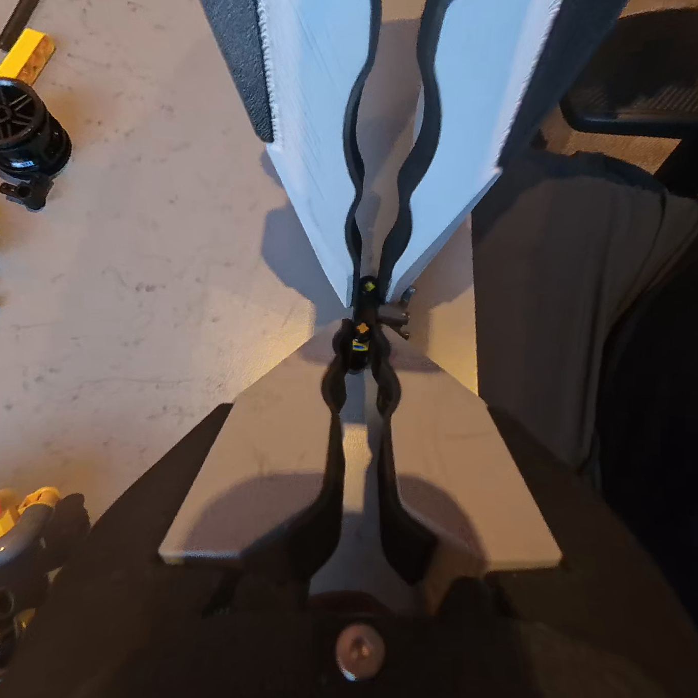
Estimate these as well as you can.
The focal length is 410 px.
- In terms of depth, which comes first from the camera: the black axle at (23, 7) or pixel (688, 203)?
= black axle at (23, 7)
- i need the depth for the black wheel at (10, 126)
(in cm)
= 16.4
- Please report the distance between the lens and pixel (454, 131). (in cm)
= 10.6
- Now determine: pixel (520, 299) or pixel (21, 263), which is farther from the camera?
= pixel (520, 299)
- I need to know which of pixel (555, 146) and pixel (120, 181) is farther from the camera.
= pixel (555, 146)
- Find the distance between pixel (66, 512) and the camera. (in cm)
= 14.5
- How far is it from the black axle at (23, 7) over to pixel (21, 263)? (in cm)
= 12.3
